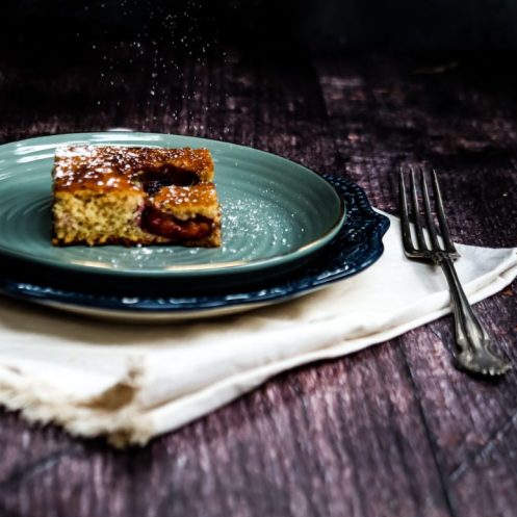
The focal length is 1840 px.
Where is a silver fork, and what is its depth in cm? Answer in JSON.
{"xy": [445, 258], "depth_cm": 88.9}
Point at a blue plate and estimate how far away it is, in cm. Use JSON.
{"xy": [157, 291], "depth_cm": 80.4}
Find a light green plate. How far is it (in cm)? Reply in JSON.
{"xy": [244, 191], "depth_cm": 94.2}
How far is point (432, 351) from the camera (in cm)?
82.9
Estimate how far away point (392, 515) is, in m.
0.716
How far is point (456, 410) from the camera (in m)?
0.784
